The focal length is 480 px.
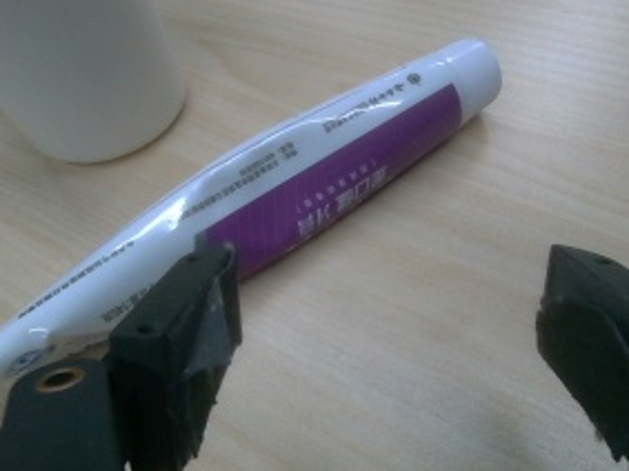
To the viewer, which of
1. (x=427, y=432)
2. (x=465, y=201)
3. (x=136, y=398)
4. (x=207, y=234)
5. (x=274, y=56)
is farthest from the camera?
(x=274, y=56)

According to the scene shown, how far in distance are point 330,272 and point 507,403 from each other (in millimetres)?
66

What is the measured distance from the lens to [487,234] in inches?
6.20

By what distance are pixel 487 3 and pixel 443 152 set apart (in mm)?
108

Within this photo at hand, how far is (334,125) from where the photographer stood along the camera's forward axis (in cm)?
15.6

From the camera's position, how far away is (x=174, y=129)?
0.215 meters

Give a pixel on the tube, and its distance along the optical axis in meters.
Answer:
(321,185), 0.156 meters

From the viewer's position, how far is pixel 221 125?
0.212 metres

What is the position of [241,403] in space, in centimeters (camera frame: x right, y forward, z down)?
(-2.1, 13.8, 4.8)

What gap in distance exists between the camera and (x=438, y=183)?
0.570ft

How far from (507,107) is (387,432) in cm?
13.6

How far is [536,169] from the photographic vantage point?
17.0 centimetres

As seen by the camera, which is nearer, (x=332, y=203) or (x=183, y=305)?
(x=183, y=305)

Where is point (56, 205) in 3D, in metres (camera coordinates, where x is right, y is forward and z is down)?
(-0.102, 0.198, -0.012)

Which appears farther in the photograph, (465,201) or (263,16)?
(263,16)

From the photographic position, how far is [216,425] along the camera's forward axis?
13.5cm

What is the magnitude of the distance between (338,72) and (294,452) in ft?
0.537

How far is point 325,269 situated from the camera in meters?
0.159
